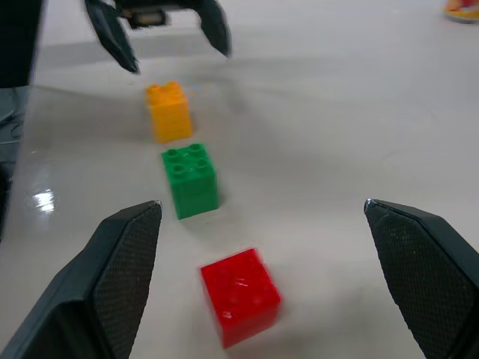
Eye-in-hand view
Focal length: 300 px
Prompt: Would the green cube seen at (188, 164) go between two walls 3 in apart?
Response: Yes.

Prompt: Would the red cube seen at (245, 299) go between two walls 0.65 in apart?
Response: No.

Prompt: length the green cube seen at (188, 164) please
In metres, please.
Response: End to end, the green cube seen at (188, 164) spans about 0.045 m.

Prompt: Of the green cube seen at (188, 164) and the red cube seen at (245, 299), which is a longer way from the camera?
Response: Between the green cube seen at (188, 164) and the red cube seen at (245, 299), the more distant from the lens is the green cube.

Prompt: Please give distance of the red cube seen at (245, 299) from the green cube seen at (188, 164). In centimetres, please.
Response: Measured point to point, the red cube seen at (245, 299) and the green cube seen at (188, 164) are 9.0 cm apart.

